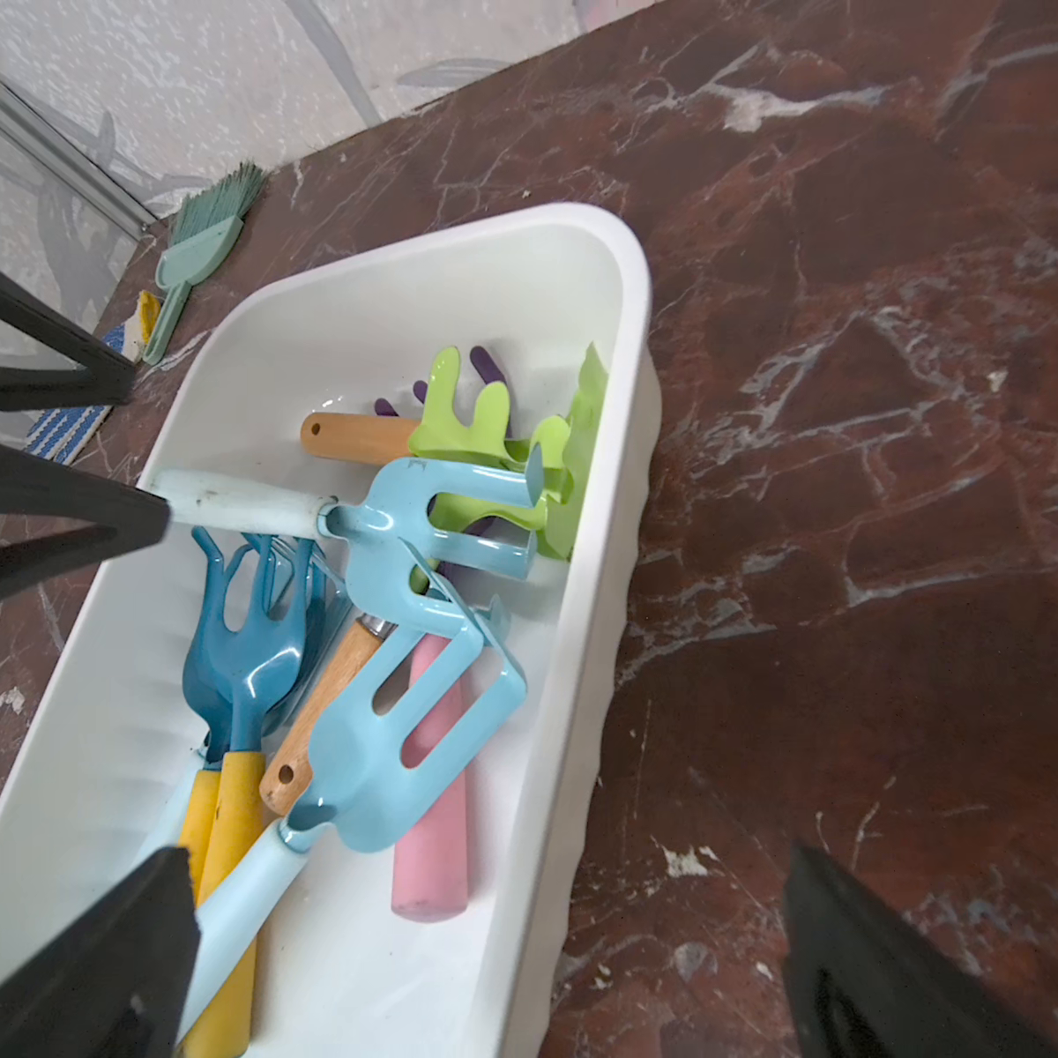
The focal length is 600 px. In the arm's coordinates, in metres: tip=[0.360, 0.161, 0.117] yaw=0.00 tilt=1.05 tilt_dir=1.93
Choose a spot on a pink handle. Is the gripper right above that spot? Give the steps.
Pink handle: at (433, 868)
Spot straight below the gripper: (675, 870)
Error right in the image ≈ -0.071 m
Error up in the image ≈ 0.000 m
Image right, in the arm's axes = (cos(yaw), sin(yaw)) = (cos(0.00), sin(0.00)) = (1.000, 0.000)
Image up, in the arm's axes = (-sin(yaw), cos(yaw)) = (0.000, 1.000)
Move = error right * image right + error up * image up = -0.071 * (1.000, 0.000) + 0.000 * (0.000, 1.000) = (-0.071, 0.000) m
Goal = tip + move = (0.360, 0.161) + (-0.071, 0.000) = (0.289, 0.161) m
Length of the move = sqrt((-0.071)^2 + 0.000^2) = 0.071 m
Lined up (within 0.02 m)? 0.071 >= 0.02, so no
